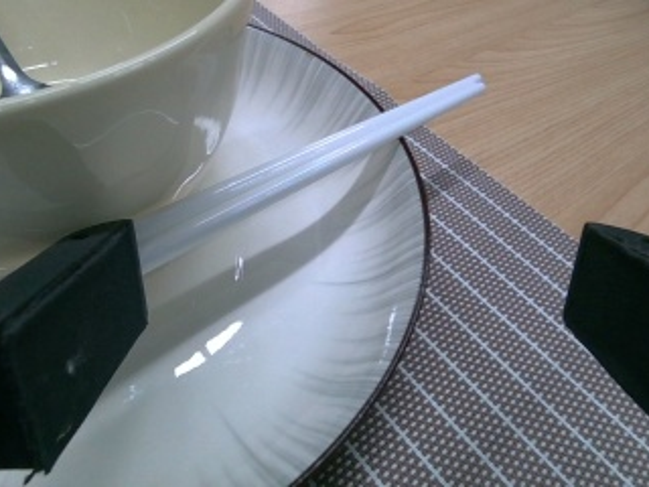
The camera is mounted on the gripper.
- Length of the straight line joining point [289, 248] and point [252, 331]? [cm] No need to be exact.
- about 3 cm
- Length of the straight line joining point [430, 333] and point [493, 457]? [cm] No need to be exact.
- about 4 cm
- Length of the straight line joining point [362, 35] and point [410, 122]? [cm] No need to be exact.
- about 12 cm
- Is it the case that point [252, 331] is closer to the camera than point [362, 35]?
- yes
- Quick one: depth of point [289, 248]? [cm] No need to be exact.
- about 14 cm
